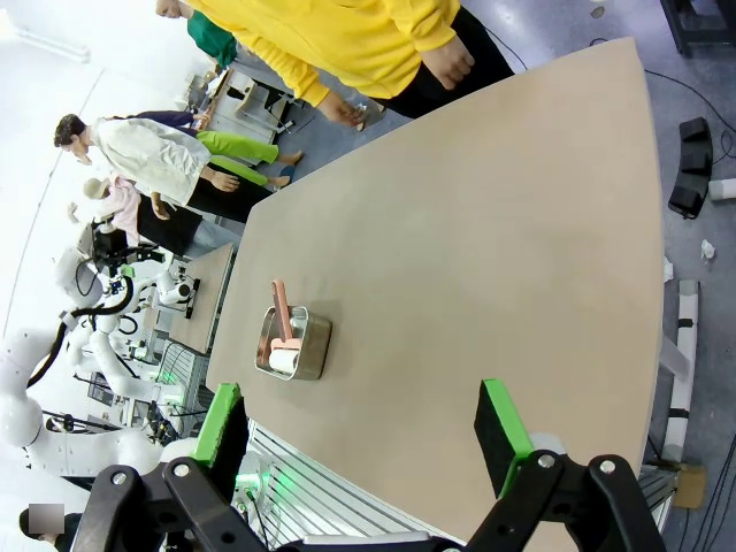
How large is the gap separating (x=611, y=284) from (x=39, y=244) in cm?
478.7

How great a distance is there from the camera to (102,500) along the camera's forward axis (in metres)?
0.07

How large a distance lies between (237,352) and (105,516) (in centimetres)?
101.5

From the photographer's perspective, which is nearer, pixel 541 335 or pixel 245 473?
pixel 541 335

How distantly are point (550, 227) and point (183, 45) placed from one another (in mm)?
4875

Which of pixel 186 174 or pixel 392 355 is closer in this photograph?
pixel 392 355

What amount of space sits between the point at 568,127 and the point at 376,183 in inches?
14.77

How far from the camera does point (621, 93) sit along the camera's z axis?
37.7cm

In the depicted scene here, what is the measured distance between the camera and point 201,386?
2.05 m

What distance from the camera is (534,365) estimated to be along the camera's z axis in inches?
15.27

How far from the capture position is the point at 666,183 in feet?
3.40

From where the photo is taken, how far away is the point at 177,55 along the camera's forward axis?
3.90 m

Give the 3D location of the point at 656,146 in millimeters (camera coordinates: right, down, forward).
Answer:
(290, -139, 336)

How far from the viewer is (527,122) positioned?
0.48 metres

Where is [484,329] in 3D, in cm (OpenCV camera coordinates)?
(12.9, 5.1, 45.3)

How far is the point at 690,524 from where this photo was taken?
2.305 ft

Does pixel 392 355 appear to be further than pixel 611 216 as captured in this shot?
Yes
